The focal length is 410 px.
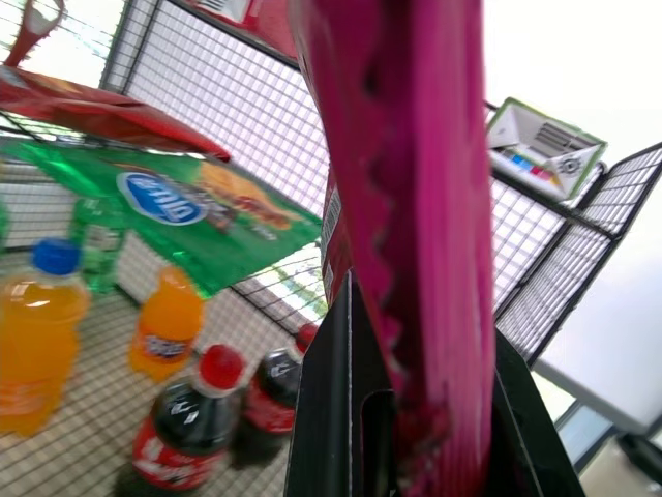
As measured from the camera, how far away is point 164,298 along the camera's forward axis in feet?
1.270

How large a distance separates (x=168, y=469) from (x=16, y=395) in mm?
125

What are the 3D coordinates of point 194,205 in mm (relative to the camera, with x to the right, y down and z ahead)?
(-95, -30, 295)

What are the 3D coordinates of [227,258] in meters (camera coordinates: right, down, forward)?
(-0.063, 0.008, 0.261)

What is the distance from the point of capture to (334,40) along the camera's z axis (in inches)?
2.19

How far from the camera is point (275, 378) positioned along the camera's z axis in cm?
35.9

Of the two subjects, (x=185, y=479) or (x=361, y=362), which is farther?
(x=185, y=479)

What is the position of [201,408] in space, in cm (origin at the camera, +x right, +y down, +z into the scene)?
(-8.7, 11.3, 28.3)

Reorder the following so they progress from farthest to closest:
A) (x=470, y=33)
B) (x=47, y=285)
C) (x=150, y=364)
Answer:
1. (x=150, y=364)
2. (x=47, y=285)
3. (x=470, y=33)

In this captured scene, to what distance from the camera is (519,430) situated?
61 mm

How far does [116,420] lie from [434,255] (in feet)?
1.321

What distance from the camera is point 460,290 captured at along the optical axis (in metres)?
0.060

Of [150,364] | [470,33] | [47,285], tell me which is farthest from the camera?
[150,364]

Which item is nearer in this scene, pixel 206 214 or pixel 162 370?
pixel 206 214

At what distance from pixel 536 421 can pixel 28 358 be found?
32.9 cm

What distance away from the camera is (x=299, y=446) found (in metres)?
0.060

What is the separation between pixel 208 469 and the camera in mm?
298

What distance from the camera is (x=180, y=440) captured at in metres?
0.278

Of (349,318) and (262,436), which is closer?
(349,318)

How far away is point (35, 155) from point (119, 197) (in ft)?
0.176

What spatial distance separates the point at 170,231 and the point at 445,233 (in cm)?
21.4

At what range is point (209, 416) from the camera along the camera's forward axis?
0.937ft

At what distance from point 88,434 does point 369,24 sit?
406 mm
